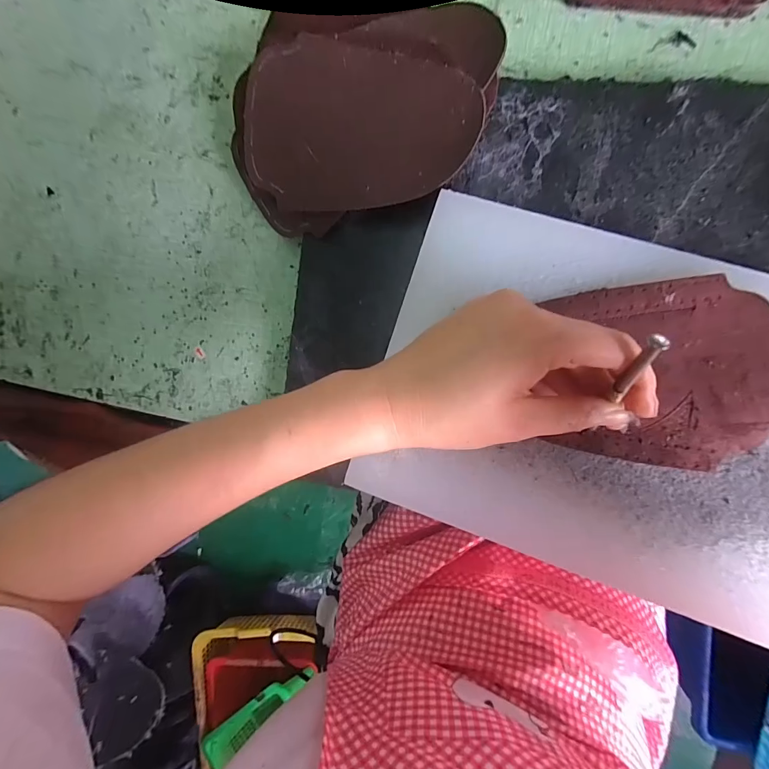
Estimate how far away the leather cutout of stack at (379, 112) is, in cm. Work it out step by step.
Endpoints: (243, 123), (484, 123)
Real size ≈ 15.7 cm
Apparent size = 484 − 243 = 241 px
Focal length ≈ 370 px
Depth = focal length × real size ÷ apparent size = 370 × 15.7 ÷ 241 = 24.1 cm
